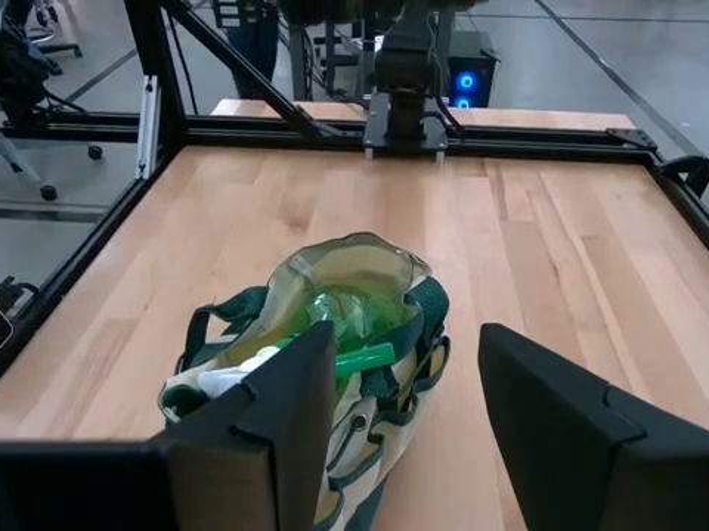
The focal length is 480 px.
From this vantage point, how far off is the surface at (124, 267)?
About 53.0 cm.

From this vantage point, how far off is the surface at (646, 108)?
About 295.3 cm.

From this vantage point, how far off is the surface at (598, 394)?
About 7.0 cm.

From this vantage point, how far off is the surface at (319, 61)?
About 289.8 cm.

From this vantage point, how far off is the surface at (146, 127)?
About 68.1 cm.

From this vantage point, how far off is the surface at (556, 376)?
About 7.6 cm.

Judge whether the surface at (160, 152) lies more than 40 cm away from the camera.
Yes.

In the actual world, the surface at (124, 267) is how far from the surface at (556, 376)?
I'd say 53.5 cm.

